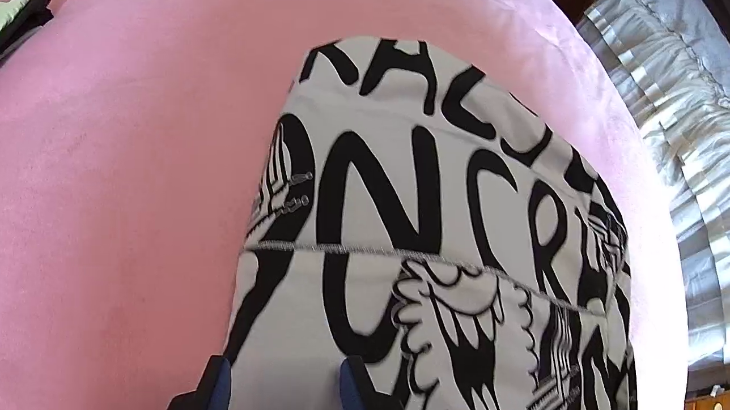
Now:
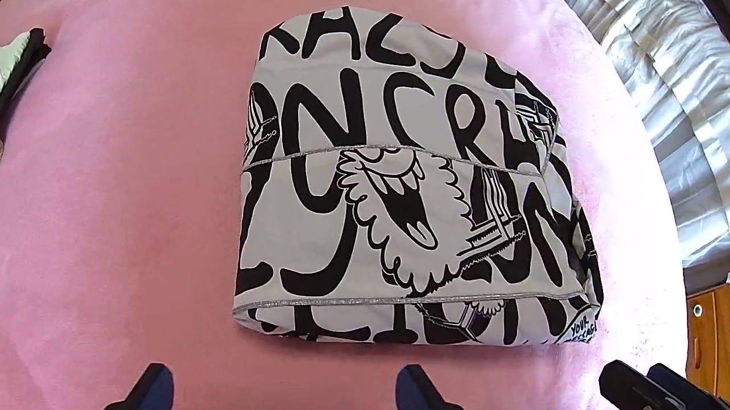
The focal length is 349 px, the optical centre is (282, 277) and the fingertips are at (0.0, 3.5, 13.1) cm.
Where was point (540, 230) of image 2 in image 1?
[593, 385]
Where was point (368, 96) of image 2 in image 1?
[447, 177]
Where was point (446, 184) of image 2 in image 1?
[522, 329]
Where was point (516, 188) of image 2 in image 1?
[581, 333]
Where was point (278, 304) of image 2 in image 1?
out of view
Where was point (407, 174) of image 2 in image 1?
[485, 313]
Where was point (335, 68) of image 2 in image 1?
[404, 121]
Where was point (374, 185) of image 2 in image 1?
[442, 327]
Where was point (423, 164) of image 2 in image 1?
[504, 299]
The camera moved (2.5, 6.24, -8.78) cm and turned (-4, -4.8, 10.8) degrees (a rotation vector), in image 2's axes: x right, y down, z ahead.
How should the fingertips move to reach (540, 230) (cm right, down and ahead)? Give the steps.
Same point in image 1: (593, 385)
Lens distortion: too large to triangulate
Depth by eye ~ 23.0 cm
Right of the camera ~ 21.6 cm
Down from the camera ~ -4.0 cm
Offset = (right, down, depth) - fingertips = (21.6, -4.0, 23.0) - (0.0, 3.5, 13.1) = (21.6, -7.5, 9.9) cm
If I closed now, would that point be between the fingertips? no
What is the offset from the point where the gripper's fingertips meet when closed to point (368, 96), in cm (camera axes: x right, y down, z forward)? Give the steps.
Same point in image 1: (447, 177)
Lens distortion: large, but it mostly cancels out here
Without the rotation = (447, 177) rotated by (4, 4.8, -10.8) degrees = (463, 111)
Shift in x = 463 - 368 = 95 px
Pixels from centre = 463 - 282 = 181 px
Depth = (focal length * move right - pixels from centre * move ahead) / shift = (349 * 2.5 - 181 * (-8.78)) / 95 = (872.5 - (-1589.18)) / 95 = 2461.68 / 95 = 25.9 cm
Right of the camera ~ 7.2 cm
Down from the camera ~ -15.3 cm
Offset = (right, down, depth) - fingertips = (7.2, -15.3, 25.9) - (0.0, 3.5, 13.1) = (7.2, -18.8, 12.8) cm
If I closed now, would that point be between the fingertips? no
